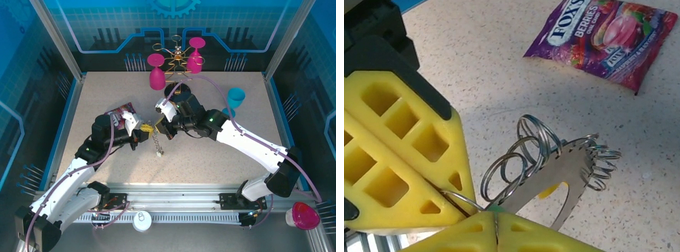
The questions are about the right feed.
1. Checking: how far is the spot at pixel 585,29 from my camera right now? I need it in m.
Roughly 0.411 meters
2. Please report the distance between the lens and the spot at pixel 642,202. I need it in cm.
Roughly 33.5 centimeters
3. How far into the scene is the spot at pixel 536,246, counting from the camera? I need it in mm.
Roughly 72 millimeters
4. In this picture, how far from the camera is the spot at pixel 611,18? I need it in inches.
Roughly 16.0 inches
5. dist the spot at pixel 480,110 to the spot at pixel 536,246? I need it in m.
Roughly 0.359 meters
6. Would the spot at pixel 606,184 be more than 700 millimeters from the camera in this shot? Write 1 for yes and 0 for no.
0
